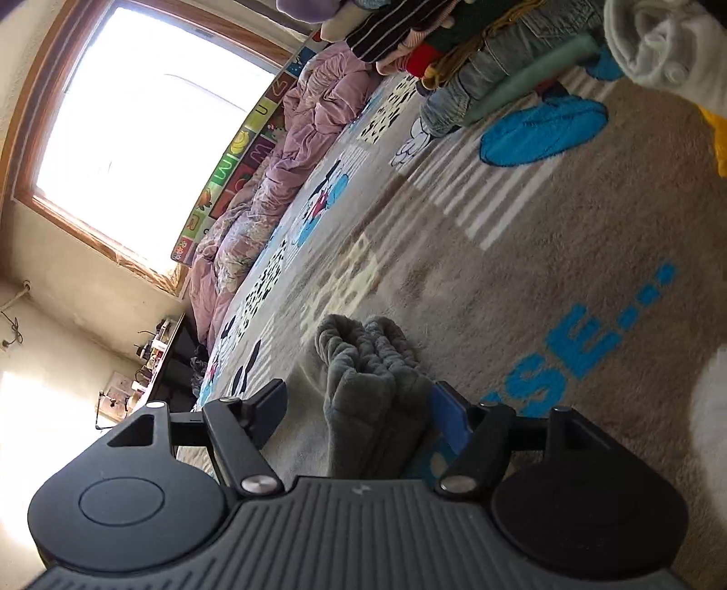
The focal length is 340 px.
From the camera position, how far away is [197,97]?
1332mm

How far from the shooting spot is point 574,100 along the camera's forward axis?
16.4 centimetres

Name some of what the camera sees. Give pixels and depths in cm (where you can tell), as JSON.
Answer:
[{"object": "trousers", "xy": [370, 386], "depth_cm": 13.1}, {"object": "white garment", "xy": [658, 41]}, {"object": "colourful alphabet mat", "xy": [236, 154], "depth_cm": 150.8}, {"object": "rug", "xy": [567, 236], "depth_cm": 13.7}]

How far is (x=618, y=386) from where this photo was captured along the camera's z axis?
0.090m

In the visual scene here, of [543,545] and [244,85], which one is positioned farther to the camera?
[244,85]

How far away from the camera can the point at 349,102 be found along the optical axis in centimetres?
108.7

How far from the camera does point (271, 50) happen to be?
1.291 metres

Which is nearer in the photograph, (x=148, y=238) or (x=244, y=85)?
(x=244, y=85)

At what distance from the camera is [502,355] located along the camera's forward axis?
0.144 metres

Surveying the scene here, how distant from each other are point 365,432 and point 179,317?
2167 mm

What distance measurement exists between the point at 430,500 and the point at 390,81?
1.120 m

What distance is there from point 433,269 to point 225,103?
1.685 m

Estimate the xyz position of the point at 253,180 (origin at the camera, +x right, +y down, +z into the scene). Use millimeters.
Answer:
(-530, -627, 1545)

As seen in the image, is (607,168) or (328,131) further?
(328,131)

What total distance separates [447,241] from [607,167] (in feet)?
0.402

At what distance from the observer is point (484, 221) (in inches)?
7.92

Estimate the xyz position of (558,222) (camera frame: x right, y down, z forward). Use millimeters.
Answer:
(100, -42, 146)

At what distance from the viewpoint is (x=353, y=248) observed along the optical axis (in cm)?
38.7
